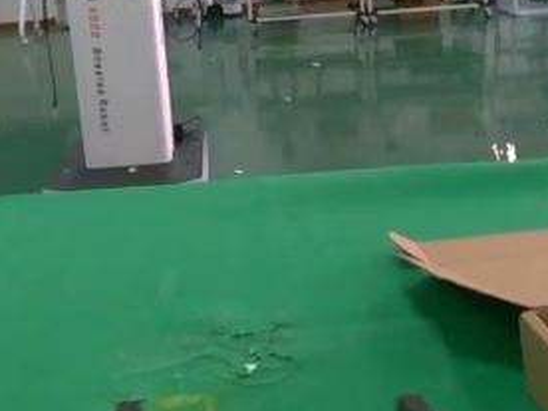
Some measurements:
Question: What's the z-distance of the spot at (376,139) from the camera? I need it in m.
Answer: 3.48

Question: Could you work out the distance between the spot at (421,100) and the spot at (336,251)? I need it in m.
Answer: 3.35

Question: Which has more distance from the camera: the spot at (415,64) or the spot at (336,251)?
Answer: spot at (415,64)

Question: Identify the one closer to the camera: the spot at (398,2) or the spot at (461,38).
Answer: spot at (461,38)

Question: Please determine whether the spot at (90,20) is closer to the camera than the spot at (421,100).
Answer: yes

